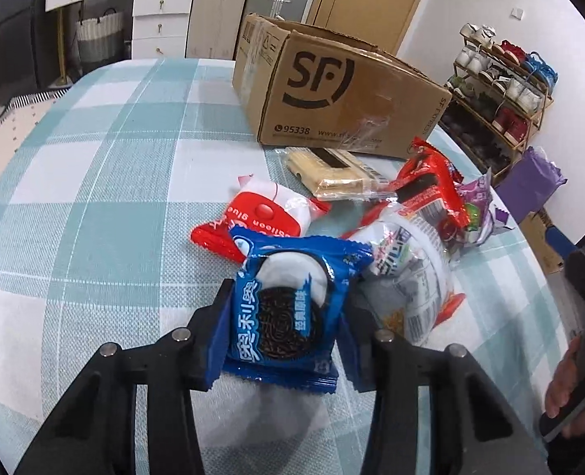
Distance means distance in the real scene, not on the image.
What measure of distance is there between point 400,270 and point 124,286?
0.511ft

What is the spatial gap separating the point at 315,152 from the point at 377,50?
0.279m

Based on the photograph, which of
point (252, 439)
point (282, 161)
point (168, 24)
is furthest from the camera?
point (168, 24)

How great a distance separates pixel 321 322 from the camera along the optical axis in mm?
90

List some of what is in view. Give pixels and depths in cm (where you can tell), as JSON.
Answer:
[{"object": "shoe rack", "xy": [496, 86]}, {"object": "white noodle-snack packet", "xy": [410, 266], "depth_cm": 12.6}, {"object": "red-and-white packet", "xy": [257, 214], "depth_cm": 13.2}, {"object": "checked tablecloth", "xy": [106, 217], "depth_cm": 14.1}, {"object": "wafer packet", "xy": [332, 172], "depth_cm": 18.2}, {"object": "blue Oreo packet", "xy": [286, 316], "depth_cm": 8.9}]

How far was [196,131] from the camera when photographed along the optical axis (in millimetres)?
223

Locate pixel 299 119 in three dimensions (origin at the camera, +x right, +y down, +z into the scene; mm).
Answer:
(7, -107, 212)

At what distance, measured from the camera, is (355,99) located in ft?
0.678

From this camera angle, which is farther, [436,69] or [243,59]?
[436,69]

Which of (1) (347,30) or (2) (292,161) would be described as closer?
(2) (292,161)

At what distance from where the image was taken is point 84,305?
0.104 m

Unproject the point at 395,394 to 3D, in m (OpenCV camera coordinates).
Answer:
(0.026, 0.040, 0.051)

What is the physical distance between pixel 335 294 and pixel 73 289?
14.6cm

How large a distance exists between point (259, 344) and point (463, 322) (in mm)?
188

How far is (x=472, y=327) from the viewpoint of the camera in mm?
176

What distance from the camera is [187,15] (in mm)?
985

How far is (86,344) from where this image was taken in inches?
3.66

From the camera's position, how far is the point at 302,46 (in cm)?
15.3
